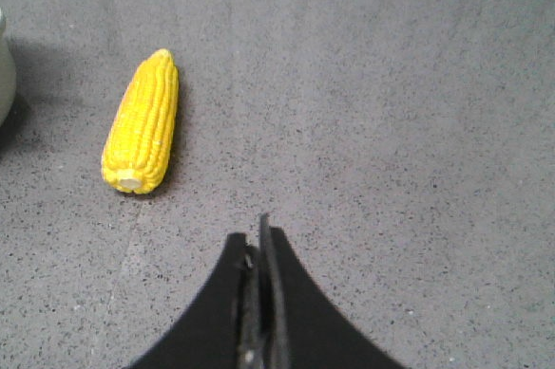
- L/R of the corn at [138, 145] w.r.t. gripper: Left.
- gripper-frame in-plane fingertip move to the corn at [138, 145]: Left by 8.9 cm, down by 6.0 cm.
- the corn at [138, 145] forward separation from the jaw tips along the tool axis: 23.6 cm.
